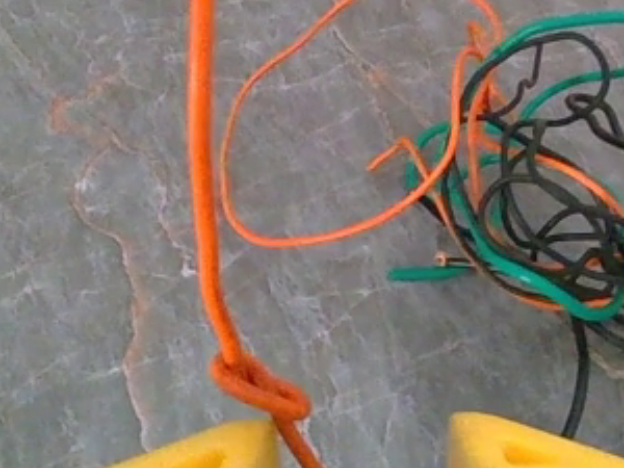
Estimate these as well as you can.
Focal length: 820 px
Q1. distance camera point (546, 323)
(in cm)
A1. approx. 22.7cm

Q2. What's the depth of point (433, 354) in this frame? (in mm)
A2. approx. 216mm

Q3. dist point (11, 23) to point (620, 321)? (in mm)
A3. approx. 204mm

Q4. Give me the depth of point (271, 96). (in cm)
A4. approx. 25.9cm

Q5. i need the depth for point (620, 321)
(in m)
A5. approx. 0.215m

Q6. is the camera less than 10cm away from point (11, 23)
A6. no

